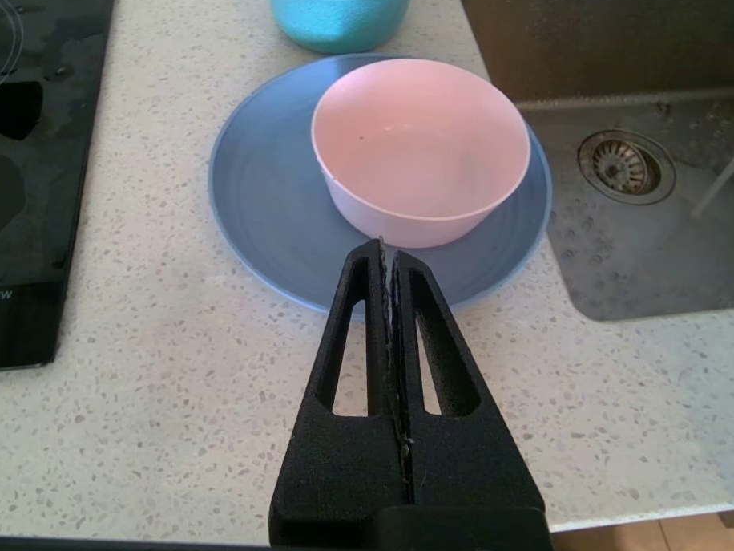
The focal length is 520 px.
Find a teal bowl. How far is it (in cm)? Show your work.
Location: (339, 21)
Edge pixels: (276, 20), (401, 20)
Span in pixels = 401 - 276 = 125 px
Physical span ≈ 9.2 cm
Distance from the camera = focal length × physical span / span in pixels = 520 × 9.2 / 125 = 38.3 cm
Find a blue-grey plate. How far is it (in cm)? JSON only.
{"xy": [288, 233], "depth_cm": 30.4}
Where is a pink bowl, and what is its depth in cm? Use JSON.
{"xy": [421, 137], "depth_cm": 33.3}
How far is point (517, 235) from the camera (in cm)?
28.2
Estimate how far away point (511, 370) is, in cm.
27.8
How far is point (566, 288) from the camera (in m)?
0.30
